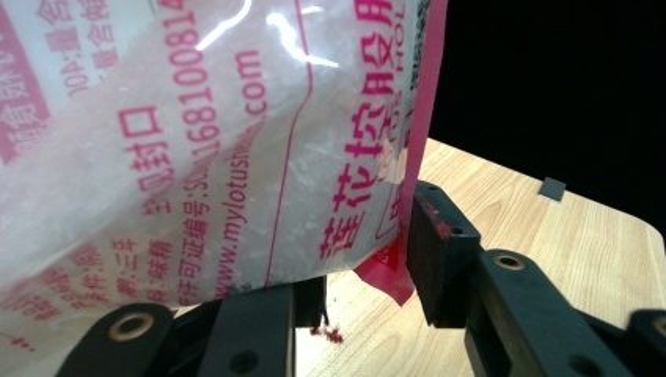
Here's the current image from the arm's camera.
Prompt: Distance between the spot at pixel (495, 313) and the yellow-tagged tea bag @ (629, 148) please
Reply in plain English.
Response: No yellow-tagged tea bag in view, so I can't say.

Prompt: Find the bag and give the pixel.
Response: (197, 157)

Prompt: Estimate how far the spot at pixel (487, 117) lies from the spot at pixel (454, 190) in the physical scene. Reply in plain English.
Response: Taking depth into account, the spot at pixel (454, 190) and the spot at pixel (487, 117) are 10.2 in apart.

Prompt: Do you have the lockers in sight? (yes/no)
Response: No.

